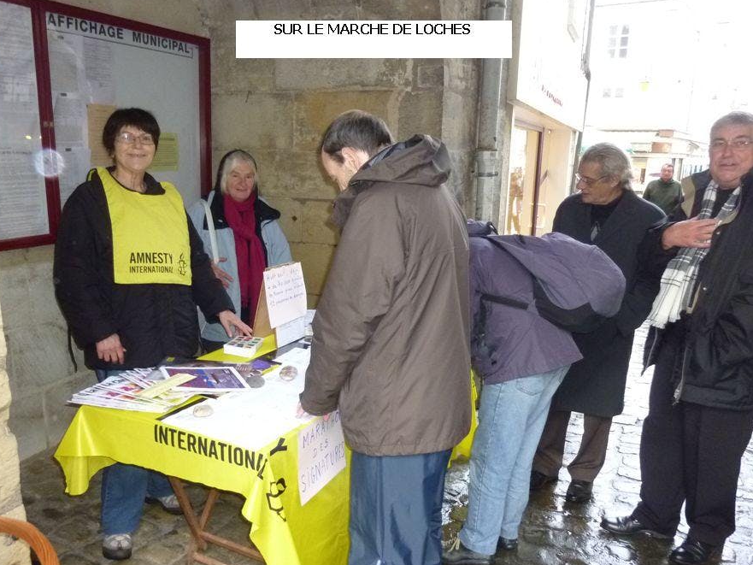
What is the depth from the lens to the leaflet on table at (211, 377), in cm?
259.6
